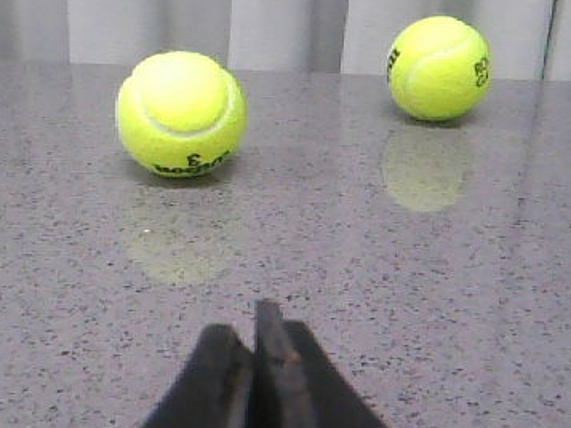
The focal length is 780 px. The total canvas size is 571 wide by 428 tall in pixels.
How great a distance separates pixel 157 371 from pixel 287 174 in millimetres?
182

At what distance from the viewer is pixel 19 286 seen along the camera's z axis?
299mm

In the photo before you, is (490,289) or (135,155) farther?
(135,155)

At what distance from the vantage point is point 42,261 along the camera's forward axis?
319 mm

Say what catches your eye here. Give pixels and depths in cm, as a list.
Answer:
- ball [181,114]: 36.9 cm

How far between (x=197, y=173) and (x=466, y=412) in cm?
19.9

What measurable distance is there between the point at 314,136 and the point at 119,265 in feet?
0.629

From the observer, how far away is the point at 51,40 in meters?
0.623

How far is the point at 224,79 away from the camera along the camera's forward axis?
384 millimetres

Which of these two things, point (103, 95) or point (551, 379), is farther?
point (103, 95)

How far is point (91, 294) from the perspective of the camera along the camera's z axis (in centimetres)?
29.6

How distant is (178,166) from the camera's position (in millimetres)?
385

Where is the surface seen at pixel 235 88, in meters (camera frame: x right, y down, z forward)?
(-0.025, -0.063, 0.389)

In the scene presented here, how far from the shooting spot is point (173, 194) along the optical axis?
387 millimetres

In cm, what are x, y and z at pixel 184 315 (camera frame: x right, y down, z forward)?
(-3.7, 3.7, 28.6)

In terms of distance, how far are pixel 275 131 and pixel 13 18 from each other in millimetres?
277

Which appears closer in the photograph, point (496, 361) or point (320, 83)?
point (496, 361)

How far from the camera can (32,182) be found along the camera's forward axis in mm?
391
